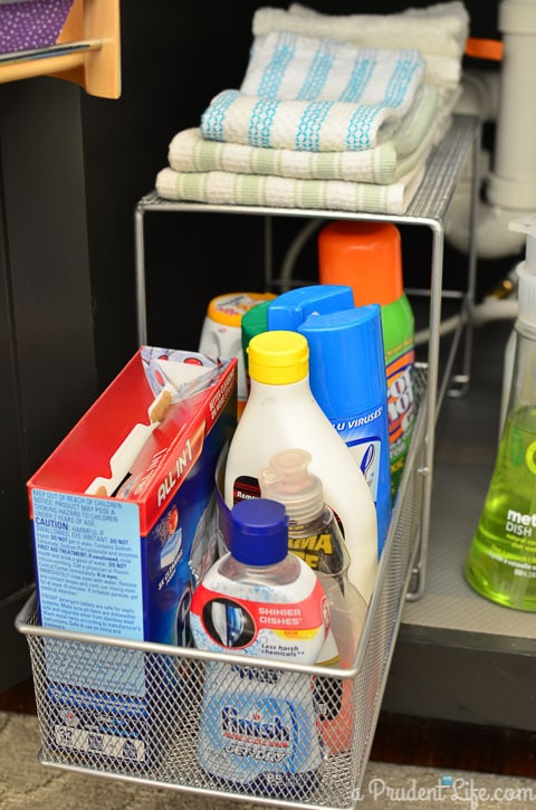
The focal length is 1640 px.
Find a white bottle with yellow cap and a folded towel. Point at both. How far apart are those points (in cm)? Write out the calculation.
White bottle with yellow cap: pixel (305, 430), depth ≈ 101.7 cm
Folded towel: pixel (319, 163), depth ≈ 114.4 cm
Difference across the image ≈ 18.5 cm
Depth difference = 114.4 − 101.7 = 12.7 cm
Straight-line distance = √(difference across the image² + depth difference²) = √(18.5² + 12.7²) = 22.4 cm
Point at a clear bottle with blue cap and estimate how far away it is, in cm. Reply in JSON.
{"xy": [265, 628], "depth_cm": 93.2}
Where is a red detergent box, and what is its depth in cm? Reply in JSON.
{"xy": [128, 541], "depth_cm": 93.8}
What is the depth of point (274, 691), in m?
0.952
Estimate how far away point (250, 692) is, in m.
0.958
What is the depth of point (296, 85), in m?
1.267
